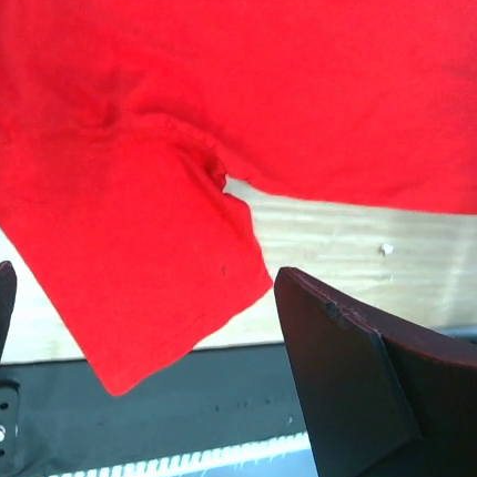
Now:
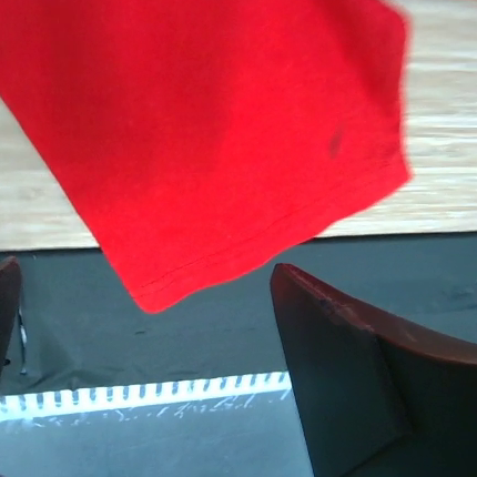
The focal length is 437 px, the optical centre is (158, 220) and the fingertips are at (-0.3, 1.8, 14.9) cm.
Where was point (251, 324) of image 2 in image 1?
[178, 412]
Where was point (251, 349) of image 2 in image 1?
[178, 434]
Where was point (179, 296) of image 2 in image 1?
[135, 381]
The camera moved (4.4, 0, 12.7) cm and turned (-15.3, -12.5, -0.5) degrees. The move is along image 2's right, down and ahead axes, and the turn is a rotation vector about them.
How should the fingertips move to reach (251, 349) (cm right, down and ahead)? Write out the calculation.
Match in image 1: (178, 434)
Lens distortion: small
Without the rotation = (178, 434) rotated by (15.3, 12.5, 0.5) degrees = (269, 308)
Shift in y = 308 - 349 = -41 px
Pixels from centre = 308 - 220 = 88 px
Depth = (focal length × move down - pixels from centre × move ahead) / shift = (437 × 0 - 88 × 12.7) / (-41) = (0 - 1117.6) / (-41) = -1117.6 / (-41) = 27.3 cm
Right of the camera = (x - centre x) × depth / focal length = (251 - 158) × 27.3 / 437 = 5.8 cm
Down from the camera = (y - centre y) × depth / focal length = (349 - 220) × 27.3 / 437 = 8.1 cm
Offset = (right, down, depth) - fingertips = (5.8, 8.1, 27.3) - (-0.3, 1.8, 14.9) = (6.1, 6.3, 12.4) cm
Between the fingers? no
